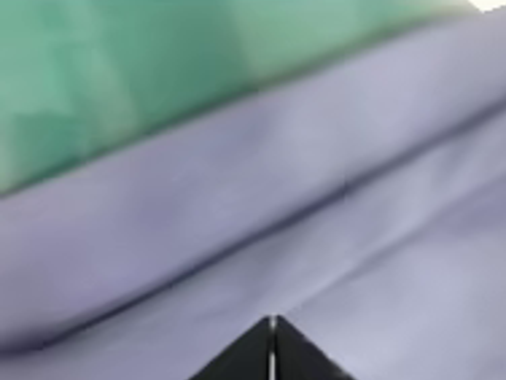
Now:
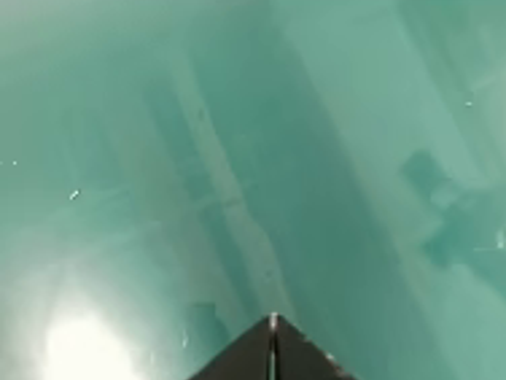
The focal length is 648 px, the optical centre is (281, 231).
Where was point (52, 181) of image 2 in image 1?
out of view
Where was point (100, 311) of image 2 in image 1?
out of view
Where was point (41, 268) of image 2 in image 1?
out of view
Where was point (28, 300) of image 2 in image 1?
out of view
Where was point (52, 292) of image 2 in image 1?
out of view
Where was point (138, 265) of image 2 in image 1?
out of view
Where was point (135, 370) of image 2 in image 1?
out of view
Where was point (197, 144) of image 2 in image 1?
out of view
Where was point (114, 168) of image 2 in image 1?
out of view
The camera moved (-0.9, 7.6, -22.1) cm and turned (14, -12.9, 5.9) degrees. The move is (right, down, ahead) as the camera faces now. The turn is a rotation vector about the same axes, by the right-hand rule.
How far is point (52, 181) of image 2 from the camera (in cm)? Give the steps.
In image 1: out of view, so can't triangulate
Estimated depth ~ 44.0 cm
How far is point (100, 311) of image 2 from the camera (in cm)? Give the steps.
In image 1: out of view, so can't triangulate
Estimated depth ~ 43.1 cm
